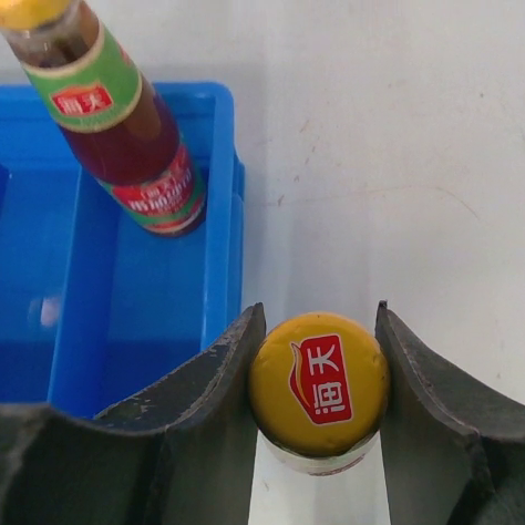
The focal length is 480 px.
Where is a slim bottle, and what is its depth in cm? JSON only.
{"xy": [111, 113], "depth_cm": 20.0}
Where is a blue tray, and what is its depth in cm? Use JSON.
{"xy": [91, 285], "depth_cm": 28.2}
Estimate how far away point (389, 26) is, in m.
0.381
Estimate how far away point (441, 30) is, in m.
0.380
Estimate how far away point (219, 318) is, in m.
0.229
